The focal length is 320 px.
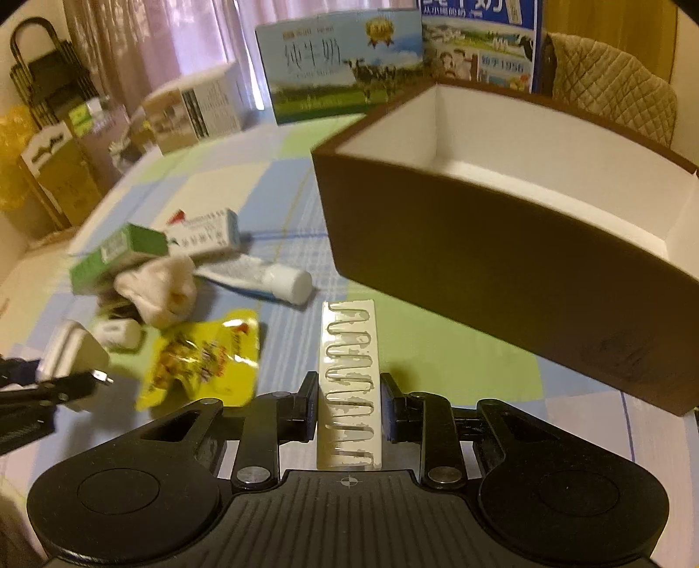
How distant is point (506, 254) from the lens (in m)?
0.17

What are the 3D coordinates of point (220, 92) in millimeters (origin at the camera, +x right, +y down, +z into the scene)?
(-229, -376, 469)

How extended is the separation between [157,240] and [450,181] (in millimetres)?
277

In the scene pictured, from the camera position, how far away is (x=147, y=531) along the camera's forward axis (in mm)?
36

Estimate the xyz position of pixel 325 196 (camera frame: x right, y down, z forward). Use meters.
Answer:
(-0.016, -0.073, 0.221)

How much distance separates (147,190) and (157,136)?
0.15 meters

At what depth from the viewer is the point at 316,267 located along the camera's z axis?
0.973ft

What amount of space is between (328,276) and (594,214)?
32.3 centimetres

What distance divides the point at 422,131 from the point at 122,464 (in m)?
0.38

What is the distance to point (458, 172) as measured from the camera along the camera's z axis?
14.52 inches

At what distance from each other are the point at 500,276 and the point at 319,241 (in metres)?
0.18

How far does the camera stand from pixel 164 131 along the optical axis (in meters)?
0.50

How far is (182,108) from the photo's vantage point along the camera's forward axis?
18.63 inches

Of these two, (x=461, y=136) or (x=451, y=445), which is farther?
(x=461, y=136)

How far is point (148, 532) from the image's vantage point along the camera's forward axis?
0.117 ft

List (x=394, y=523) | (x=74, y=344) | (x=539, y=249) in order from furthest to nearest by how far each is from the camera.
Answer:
(x=74, y=344) → (x=539, y=249) → (x=394, y=523)

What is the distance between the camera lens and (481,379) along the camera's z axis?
0.687 ft

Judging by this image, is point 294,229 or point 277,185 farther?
point 277,185

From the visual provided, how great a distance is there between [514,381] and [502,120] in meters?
0.29

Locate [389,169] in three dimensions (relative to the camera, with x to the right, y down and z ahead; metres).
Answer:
(0.023, -0.074, 0.173)

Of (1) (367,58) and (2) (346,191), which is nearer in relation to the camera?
(2) (346,191)

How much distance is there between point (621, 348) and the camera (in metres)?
0.16

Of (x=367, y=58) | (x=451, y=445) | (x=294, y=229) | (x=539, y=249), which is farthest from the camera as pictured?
(x=367, y=58)
